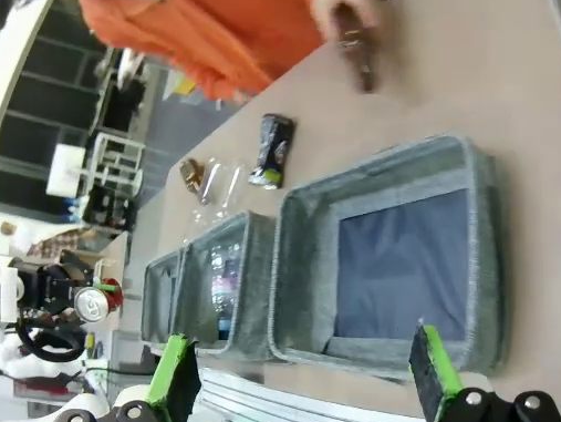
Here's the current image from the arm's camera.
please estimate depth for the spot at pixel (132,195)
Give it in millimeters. 4948mm.
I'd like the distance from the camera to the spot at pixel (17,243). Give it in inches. 182in.
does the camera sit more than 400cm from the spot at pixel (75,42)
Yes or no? Yes.
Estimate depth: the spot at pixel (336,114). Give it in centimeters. 62cm.
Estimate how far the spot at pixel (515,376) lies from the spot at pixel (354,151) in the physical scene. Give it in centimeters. 37cm.
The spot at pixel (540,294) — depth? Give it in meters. 0.31m.
